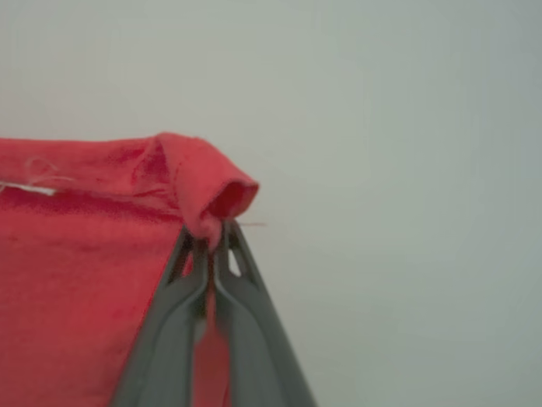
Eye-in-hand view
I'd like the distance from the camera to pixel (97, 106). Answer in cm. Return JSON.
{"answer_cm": 22.7}
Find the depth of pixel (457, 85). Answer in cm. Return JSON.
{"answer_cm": 24.7}
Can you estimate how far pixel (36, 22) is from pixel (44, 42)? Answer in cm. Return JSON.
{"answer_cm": 1.2}
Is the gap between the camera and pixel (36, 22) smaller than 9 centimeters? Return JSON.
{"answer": false}
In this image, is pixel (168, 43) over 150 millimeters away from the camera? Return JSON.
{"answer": true}
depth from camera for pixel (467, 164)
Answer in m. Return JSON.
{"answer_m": 0.263}
